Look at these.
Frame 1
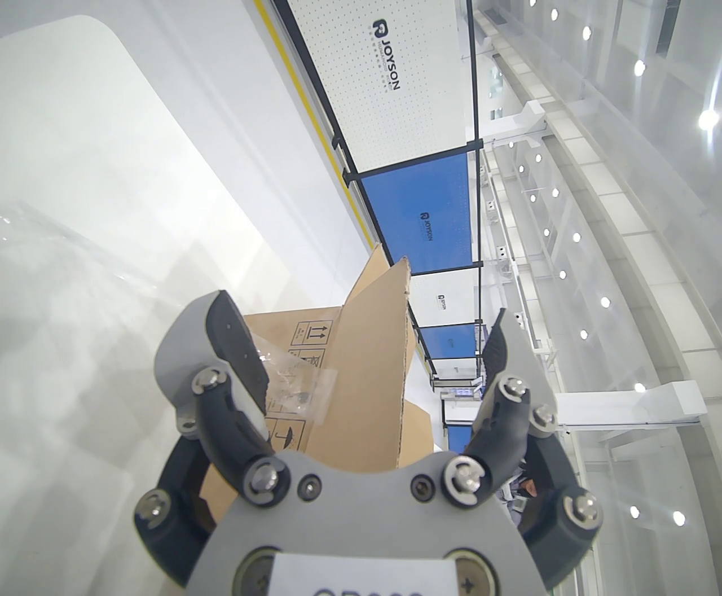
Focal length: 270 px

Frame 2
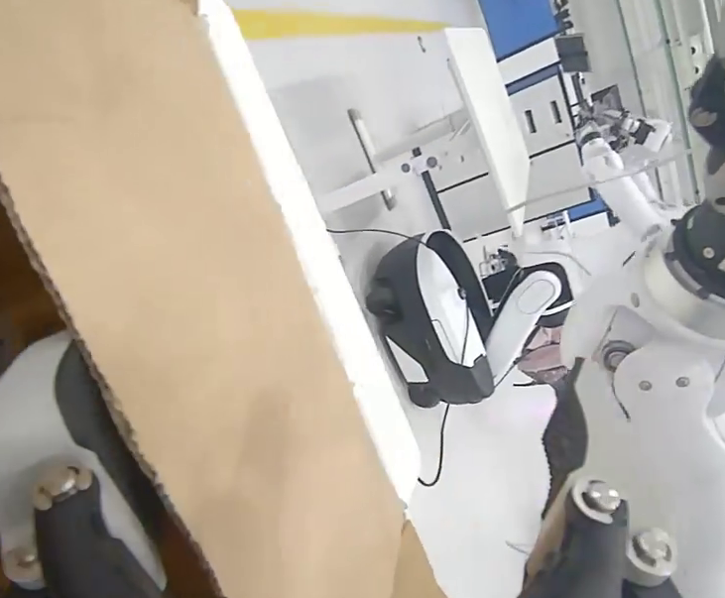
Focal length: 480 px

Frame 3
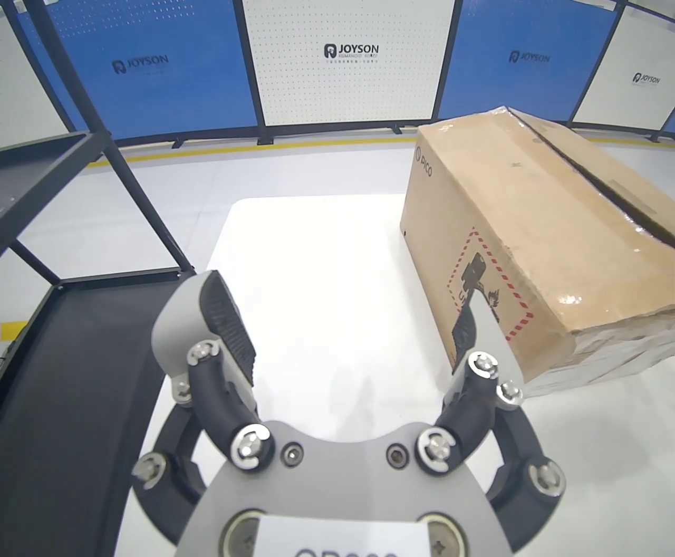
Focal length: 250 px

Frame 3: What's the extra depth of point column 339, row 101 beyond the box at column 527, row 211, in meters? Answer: approximately 1.80 meters
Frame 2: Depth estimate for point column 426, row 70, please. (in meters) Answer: approximately 3.78 meters
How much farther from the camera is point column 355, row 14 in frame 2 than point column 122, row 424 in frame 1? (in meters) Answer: 2.55 meters
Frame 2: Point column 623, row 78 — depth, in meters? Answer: approximately 6.63 meters
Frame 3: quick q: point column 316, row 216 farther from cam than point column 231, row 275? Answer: yes
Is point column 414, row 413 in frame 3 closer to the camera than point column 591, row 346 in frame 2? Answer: yes
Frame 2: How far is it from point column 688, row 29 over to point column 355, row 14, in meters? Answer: approximately 5.87 meters
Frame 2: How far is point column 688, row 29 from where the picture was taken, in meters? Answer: approximately 6.33 meters
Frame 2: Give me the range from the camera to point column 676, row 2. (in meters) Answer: approximately 6.24 meters
